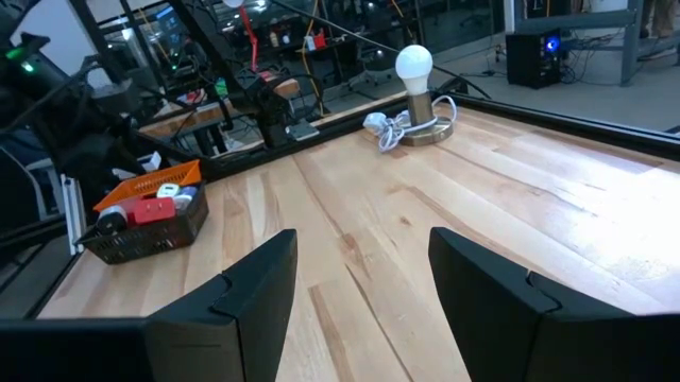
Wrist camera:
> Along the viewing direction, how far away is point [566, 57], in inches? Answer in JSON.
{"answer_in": 123.2}
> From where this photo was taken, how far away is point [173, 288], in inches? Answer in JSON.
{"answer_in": 15.6}
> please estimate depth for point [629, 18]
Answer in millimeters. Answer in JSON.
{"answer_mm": 2609}
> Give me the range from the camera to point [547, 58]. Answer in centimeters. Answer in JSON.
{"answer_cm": 303.6}
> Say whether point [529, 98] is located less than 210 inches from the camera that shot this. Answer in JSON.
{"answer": true}
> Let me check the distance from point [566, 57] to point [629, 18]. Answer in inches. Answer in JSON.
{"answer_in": 21.4}
